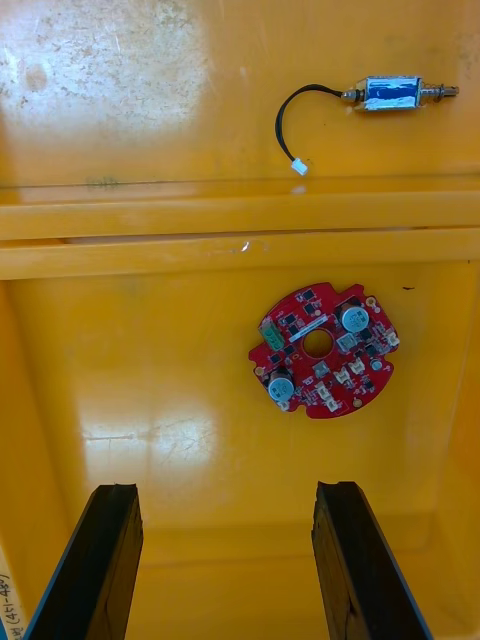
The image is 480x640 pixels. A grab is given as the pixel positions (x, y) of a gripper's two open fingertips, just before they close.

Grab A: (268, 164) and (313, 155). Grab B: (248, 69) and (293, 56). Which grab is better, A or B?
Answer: A

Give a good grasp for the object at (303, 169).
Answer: [[270, 165], [312, 153]]

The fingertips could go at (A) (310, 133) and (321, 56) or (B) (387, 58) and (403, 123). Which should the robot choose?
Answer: B

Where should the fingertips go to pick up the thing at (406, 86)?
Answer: [[394, 133], [403, 56]]

